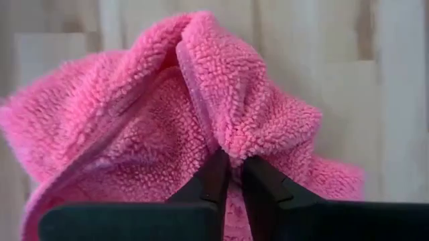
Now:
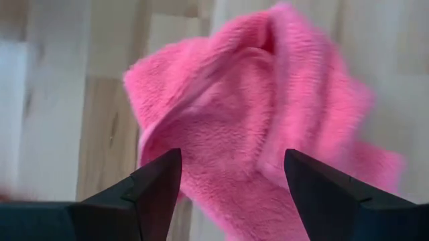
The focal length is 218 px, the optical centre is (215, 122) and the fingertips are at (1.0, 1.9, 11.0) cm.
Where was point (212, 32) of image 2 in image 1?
[106, 49]
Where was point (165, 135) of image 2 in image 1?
[69, 193]
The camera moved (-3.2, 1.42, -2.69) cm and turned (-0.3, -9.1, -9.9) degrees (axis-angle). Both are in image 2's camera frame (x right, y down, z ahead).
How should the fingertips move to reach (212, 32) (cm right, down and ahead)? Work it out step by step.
In image 1: (106, 49)
Lens distortion: small
Without the rotation = (106, 49) rotated by (0.3, 9.1, 9.9) degrees = (159, 38)
Shift in x = 159 - 212 = -53 px
Pixels from centre = 159 - 215 = -56 px
Depth = (focal length × move right - pixels from centre × move ahead) / shift = (218 × (-3.2) - (-56) × (-2.69)) / (-53) = (-697.6 - 150.64) / (-53) = -848.24 / (-53) = 16.0 cm
Right of the camera = (x - centre x) × depth / focal length = (212 - 215) × 16.0 / 218 = -0.2 cm
Down from the camera = (y - centre y) × depth / focal length = (32 - 122) × 16.0 / 218 = -6.6 cm
Offset = (right, down, depth) - fingertips = (-0.2, -6.6, 16.0) - (1.0, 1.9, 11.0) = (-1.2, -8.5, 5.0) cm
If I closed now, would that point be between the fingertips? no
